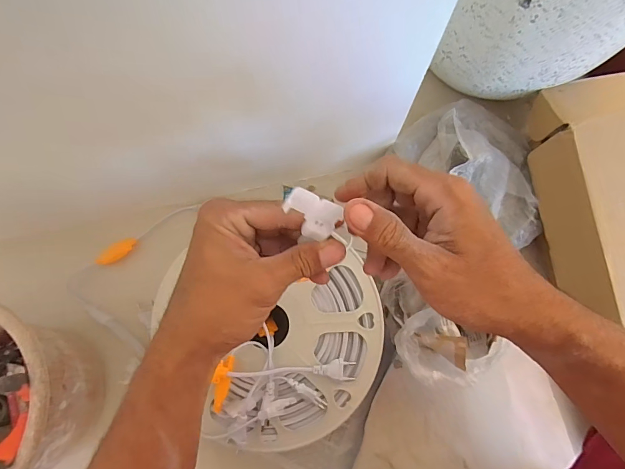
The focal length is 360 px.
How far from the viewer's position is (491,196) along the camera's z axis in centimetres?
52.5

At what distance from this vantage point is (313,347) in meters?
0.472

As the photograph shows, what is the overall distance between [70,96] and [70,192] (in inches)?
6.56

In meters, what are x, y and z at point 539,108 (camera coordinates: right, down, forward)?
(0.329, -0.183, 0.526)

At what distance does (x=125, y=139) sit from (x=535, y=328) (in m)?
0.733

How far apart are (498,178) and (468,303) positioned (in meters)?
0.373

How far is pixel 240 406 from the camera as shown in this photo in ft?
1.412

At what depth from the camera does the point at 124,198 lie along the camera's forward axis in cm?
71.8

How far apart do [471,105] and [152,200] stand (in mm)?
614

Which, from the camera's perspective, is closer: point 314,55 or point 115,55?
point 314,55

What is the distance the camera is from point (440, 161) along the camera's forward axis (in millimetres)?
563

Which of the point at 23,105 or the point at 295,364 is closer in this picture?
the point at 295,364

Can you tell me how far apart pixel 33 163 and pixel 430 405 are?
0.750 metres

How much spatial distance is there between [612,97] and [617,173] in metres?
0.107

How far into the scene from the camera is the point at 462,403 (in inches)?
21.58

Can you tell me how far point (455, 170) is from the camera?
505mm

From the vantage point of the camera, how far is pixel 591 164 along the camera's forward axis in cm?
48.0

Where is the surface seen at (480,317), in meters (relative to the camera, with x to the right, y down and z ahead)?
(0.100, 0.049, 0.217)

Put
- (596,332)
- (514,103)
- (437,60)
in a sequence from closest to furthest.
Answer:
1. (596,332)
2. (437,60)
3. (514,103)

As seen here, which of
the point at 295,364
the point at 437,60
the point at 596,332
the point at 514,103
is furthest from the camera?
the point at 514,103

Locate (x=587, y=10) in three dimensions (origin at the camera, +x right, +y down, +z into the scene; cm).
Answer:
(28.7, -23.2, 37.8)

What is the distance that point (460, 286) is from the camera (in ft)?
0.706
